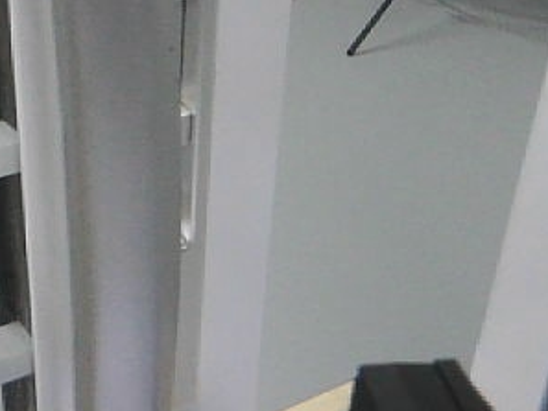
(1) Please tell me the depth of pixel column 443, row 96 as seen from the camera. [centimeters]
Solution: Roughly 233.6 centimeters from the viewpoint.
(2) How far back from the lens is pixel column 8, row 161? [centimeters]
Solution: Pixel column 8, row 161 sits about 22.6 centimeters away.
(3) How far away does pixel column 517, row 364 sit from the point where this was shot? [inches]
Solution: The camera is 20.3 inches from pixel column 517, row 364.
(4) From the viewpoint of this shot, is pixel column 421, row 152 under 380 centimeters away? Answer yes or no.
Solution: Yes
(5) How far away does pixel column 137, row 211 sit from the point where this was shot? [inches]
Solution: 10.1 inches from the camera.
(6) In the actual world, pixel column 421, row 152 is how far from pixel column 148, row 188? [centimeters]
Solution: It comes to 187.8 centimeters.
